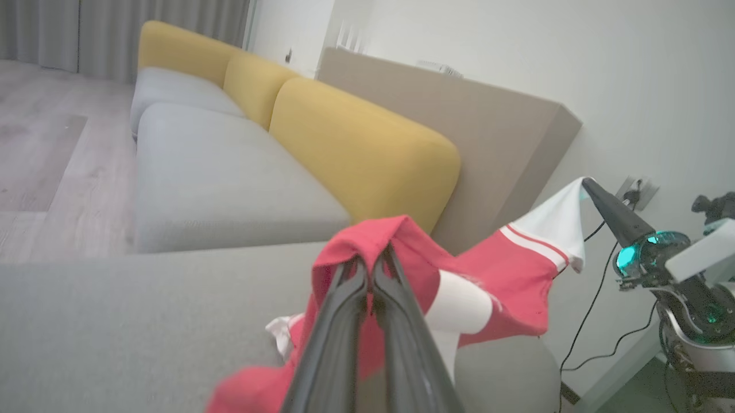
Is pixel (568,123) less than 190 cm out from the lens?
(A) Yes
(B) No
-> A
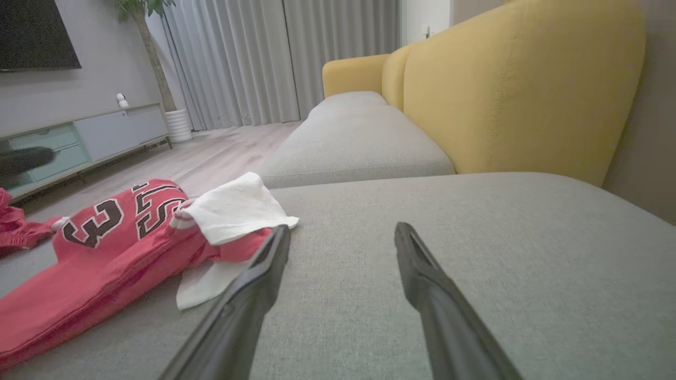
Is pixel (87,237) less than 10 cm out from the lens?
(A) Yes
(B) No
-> B
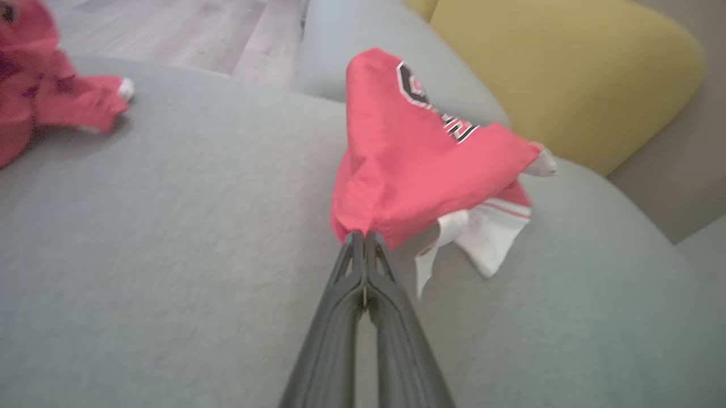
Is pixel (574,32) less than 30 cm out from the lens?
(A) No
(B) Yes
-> A
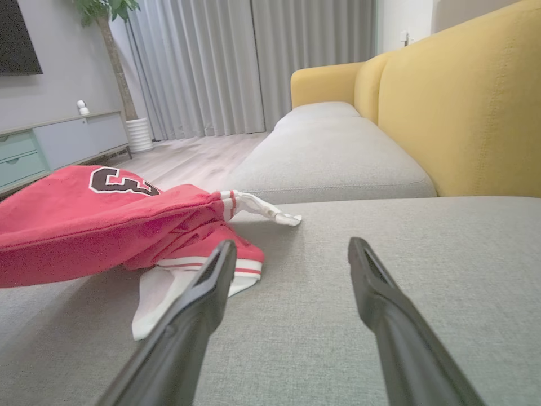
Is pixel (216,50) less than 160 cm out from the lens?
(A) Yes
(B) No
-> B
